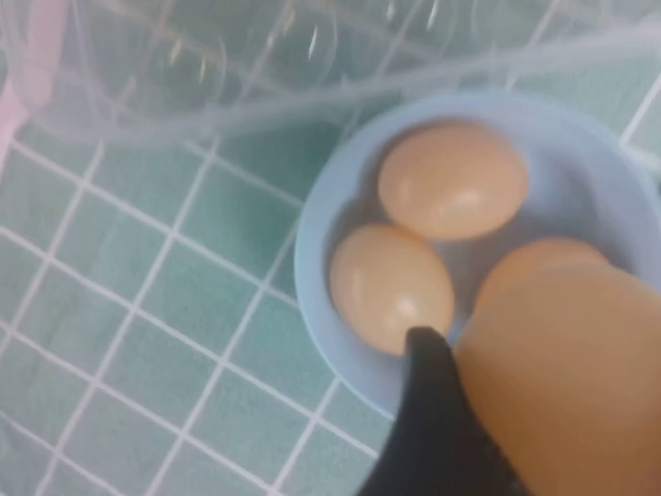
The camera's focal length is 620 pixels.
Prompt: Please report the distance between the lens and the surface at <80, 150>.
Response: 28.9 cm

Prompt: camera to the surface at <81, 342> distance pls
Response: 29.5 cm

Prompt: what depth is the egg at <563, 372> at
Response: 9.3 cm

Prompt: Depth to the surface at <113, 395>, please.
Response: 29.3 cm

